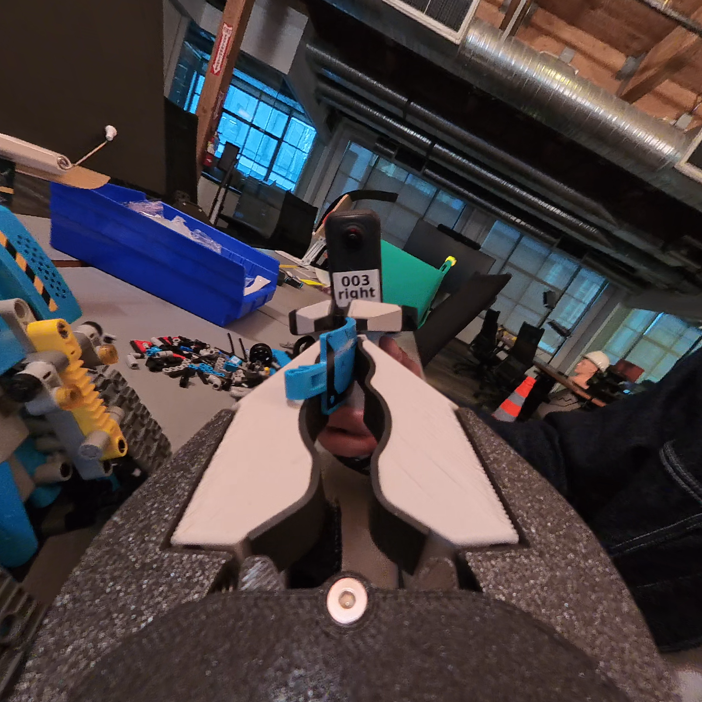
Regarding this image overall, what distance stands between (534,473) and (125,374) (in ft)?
1.166

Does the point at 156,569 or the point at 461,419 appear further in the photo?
the point at 461,419

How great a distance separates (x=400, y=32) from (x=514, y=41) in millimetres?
951

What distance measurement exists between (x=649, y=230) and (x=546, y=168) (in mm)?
1551

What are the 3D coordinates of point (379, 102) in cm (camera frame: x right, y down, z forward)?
(40.6, -341.7, 513.4)

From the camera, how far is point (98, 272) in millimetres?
510

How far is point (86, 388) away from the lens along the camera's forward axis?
123 millimetres

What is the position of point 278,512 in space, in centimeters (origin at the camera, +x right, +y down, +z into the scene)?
(-1.4, 3.1, 6.6)

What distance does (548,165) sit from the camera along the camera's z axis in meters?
4.731

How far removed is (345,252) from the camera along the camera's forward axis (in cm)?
29.5

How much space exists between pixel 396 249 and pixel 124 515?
1447mm

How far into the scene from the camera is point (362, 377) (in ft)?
0.410

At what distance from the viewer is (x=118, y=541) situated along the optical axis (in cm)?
6.1

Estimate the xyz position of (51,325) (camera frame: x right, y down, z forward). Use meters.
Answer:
(-0.093, -0.007, 0.111)

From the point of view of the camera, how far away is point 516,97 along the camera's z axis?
323.2 cm

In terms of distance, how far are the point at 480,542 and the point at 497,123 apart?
558.4cm

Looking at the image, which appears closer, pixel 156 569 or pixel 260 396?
pixel 156 569

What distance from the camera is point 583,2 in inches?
120.68

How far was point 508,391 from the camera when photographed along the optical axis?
154.27 inches

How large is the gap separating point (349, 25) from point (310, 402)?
5.781m
